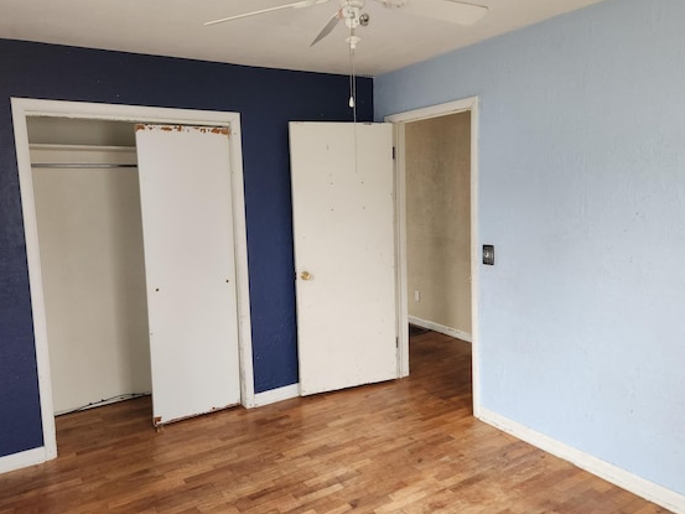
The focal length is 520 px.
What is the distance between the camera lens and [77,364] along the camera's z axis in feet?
11.7

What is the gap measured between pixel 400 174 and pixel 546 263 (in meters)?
1.38

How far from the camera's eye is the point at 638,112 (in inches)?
93.0

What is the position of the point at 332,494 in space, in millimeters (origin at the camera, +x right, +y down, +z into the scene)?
(-49, 1144, 2550)

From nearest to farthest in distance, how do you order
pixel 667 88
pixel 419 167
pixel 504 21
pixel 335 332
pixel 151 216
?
pixel 667 88, pixel 504 21, pixel 151 216, pixel 335 332, pixel 419 167

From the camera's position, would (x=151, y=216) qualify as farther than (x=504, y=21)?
Yes

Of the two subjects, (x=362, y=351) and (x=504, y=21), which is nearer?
(x=504, y=21)

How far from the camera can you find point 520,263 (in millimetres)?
2968

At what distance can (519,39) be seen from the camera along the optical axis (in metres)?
2.83

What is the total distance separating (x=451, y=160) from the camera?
16.3 feet

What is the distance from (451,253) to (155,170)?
9.92ft

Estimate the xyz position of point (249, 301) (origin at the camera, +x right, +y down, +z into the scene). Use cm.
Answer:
(-63, 30, 355)

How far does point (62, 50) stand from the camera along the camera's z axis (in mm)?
2785

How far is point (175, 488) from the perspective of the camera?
2620mm

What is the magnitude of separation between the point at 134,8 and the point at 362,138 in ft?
5.81

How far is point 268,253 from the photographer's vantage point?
3.60 metres

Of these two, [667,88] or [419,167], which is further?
[419,167]

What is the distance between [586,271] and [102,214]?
3038 millimetres

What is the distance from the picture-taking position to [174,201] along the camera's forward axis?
10.6 feet

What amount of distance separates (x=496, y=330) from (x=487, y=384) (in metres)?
0.37

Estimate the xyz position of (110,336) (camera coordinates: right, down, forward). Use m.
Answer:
(-1.65, 0.56, 3.67)

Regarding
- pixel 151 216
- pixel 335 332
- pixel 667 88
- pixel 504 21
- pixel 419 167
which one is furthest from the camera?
pixel 419 167

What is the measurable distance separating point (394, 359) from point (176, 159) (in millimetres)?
2131
